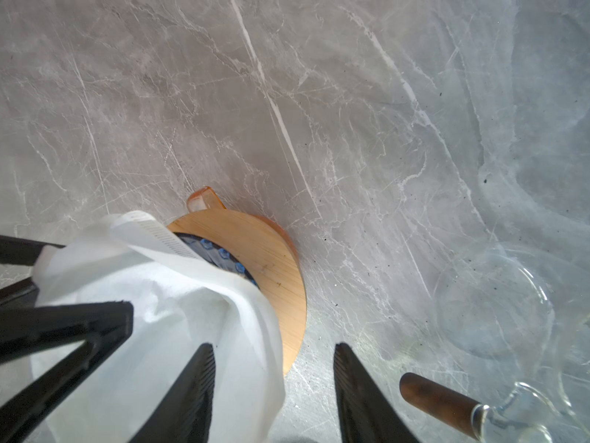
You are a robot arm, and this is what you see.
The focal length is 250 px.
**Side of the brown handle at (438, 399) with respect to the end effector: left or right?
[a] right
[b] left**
[a]

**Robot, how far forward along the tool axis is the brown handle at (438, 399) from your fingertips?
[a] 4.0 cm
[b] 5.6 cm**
[a]

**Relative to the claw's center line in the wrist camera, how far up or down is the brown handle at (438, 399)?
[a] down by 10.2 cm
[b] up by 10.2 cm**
[a]

